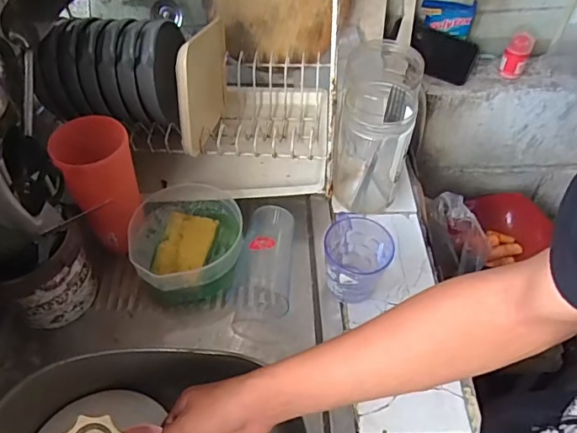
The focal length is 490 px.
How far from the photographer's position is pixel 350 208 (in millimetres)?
700

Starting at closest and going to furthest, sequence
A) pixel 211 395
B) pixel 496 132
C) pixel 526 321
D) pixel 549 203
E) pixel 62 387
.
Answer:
pixel 526 321 < pixel 211 395 < pixel 62 387 < pixel 496 132 < pixel 549 203

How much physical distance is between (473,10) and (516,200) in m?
0.360

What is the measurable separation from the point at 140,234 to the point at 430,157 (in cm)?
64.2

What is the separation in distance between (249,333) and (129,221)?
0.207 metres

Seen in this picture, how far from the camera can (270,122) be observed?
771 mm

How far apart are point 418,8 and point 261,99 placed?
1.119ft

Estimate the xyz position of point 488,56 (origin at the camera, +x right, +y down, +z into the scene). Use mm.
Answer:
(386, -308, 958)

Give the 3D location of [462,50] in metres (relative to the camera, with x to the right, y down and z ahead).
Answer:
(0.311, -0.298, 0.891)

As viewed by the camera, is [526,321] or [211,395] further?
[211,395]

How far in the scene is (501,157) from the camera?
3.401ft

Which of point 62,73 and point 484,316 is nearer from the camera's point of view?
point 484,316

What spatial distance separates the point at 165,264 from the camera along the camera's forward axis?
598 mm

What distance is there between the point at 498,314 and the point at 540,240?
634 millimetres

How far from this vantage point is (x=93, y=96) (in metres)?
0.636

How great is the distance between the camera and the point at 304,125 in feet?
2.505

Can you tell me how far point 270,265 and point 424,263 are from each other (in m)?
0.204

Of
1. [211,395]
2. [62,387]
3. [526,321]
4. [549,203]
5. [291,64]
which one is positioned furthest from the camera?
[549,203]

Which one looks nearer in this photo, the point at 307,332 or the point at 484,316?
the point at 484,316

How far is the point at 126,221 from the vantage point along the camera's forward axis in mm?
613

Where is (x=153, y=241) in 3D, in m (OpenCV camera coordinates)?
(-0.180, 0.033, 0.641)

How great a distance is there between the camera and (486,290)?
14.62 inches

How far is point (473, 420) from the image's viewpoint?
1.752ft
